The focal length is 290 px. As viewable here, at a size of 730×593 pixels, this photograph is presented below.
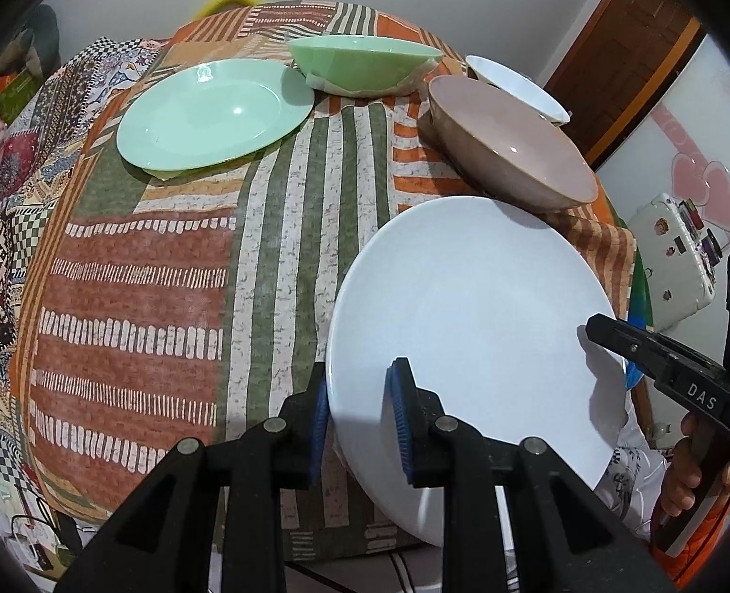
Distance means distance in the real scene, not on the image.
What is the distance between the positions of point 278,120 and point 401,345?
0.657 feet

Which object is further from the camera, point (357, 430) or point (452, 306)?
point (452, 306)

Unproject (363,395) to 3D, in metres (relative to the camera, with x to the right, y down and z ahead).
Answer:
(0.000, 0.039, 0.110)

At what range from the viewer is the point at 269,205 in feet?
0.548

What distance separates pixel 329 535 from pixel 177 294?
5.93 inches

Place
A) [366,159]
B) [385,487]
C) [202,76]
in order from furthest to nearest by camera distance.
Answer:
1. [202,76]
2. [366,159]
3. [385,487]

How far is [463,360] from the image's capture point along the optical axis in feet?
0.457

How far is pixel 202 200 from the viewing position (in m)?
0.162

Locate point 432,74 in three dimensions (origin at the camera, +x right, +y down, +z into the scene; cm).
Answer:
(7.4, -24.3, 24.7)

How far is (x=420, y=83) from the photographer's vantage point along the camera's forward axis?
205 mm

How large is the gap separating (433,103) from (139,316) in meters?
0.224

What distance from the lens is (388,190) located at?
0.175 metres

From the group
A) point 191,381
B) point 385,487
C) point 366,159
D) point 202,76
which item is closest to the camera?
point 385,487

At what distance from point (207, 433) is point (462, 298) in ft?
0.493

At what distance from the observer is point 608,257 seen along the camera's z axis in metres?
0.199

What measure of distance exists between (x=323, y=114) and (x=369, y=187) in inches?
3.85

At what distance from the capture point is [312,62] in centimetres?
17.7

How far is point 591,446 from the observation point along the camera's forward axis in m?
0.122

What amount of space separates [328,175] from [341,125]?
0.184 ft

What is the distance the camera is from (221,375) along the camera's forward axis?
5.29 inches

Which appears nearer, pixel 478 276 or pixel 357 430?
pixel 357 430

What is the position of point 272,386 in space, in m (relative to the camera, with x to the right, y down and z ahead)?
(-0.046, 0.044, 0.135)

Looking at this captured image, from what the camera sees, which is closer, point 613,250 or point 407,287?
point 407,287
